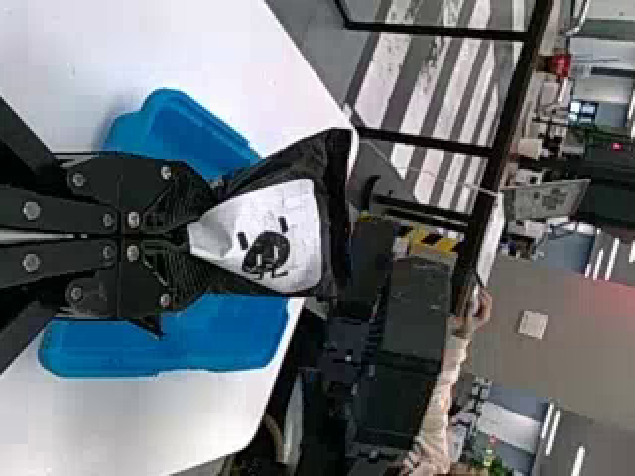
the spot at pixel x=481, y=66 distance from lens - 4.54 metres
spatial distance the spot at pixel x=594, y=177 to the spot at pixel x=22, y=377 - 1.86 metres
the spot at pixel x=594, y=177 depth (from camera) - 1.61 metres
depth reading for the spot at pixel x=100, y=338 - 0.39 metres
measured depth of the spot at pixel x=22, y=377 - 0.38 metres
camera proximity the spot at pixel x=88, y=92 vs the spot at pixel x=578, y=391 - The spot at pixel x=88, y=92
